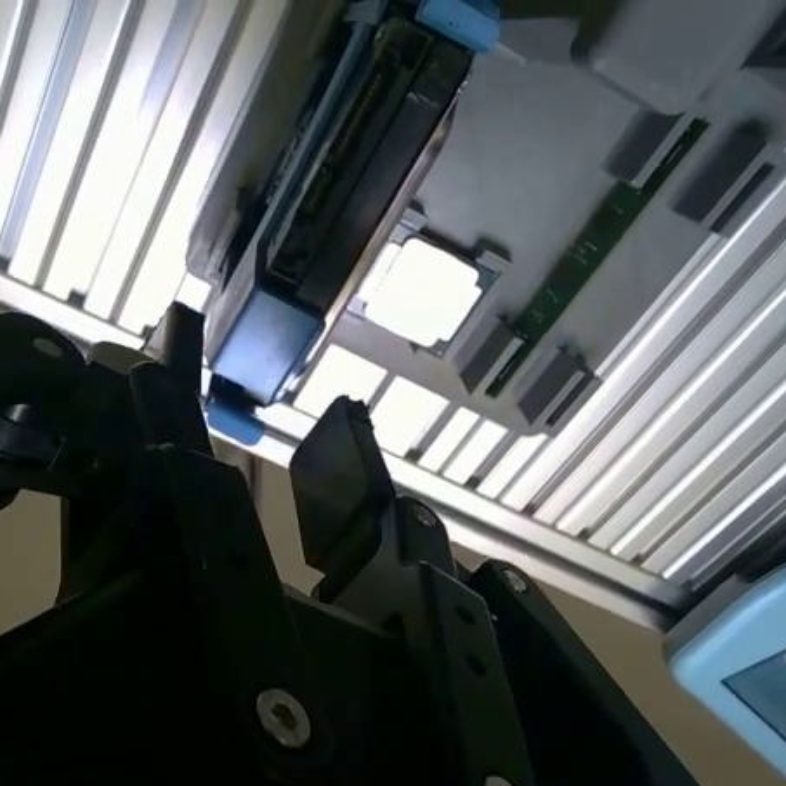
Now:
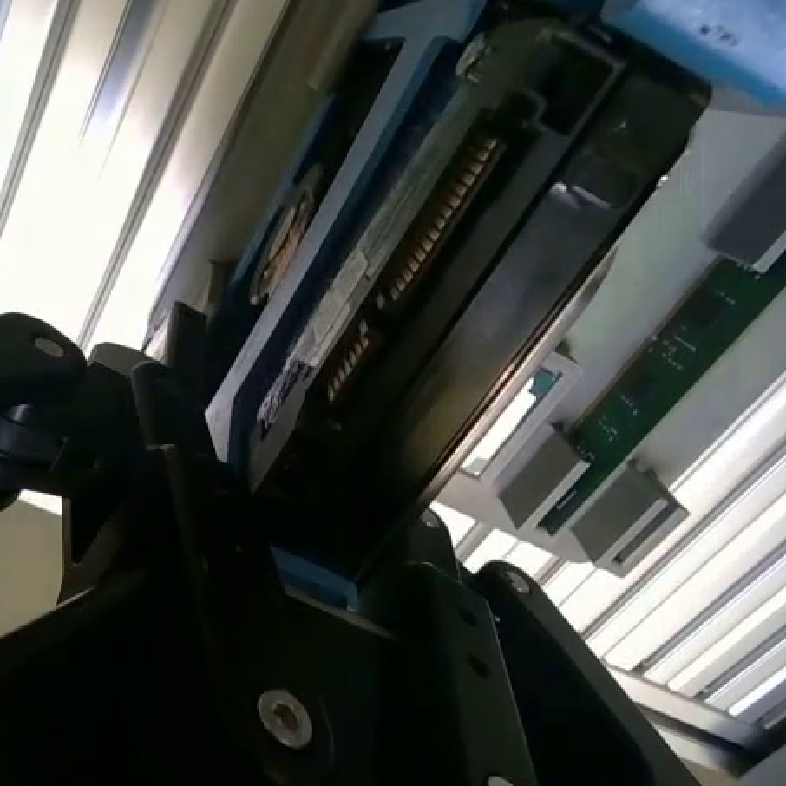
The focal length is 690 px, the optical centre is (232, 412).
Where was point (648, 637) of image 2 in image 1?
[592, 506]
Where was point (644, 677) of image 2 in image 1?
[589, 542]
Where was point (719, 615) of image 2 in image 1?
[648, 484]
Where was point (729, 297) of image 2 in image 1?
[620, 208]
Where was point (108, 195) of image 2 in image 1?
[161, 140]
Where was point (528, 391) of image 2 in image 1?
[474, 285]
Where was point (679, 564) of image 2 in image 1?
[611, 439]
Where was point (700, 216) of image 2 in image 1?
[599, 148]
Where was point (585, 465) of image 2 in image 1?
[519, 342]
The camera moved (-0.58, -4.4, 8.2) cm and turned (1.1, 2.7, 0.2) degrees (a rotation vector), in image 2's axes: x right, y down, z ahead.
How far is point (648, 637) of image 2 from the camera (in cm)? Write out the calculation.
In image 1: (592, 506)
Lens distortion: small
Corrected for the turn = (592, 506) rotated by (-1.1, -2.7, -0.2) degrees = (553, 516)
Disparity in y = 516 − 637 = -121 px
Pixels from centre = 516 − 412 = 104 px
Depth = (focal length × move down − pixels from centre × move ahead) / disparity = (690 × (-4.4) − 104 × 8.2) / (-121) = (-3036 − 852.8) / (-121) = -3888.8 / (-121) = 32.1 cm
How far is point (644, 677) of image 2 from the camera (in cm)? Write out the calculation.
In image 1: (589, 542)
Lens distortion: small
Corrected for the turn = (589, 542) rotated by (-1.1, -2.7, -0.2) degrees = (550, 551)
Disparity in y = 551 − 677 = -126 px
Pixels from centre = 551 − 412 = 139 px
Depth = (focal length × move down − pixels from centre × move ahead) / disparity = (690 × (-4.4) − 139 × 8.2) / (-126) = (-3036 − 1139.8) / (-126) = -4175.8 / (-126) = 33.1 cm
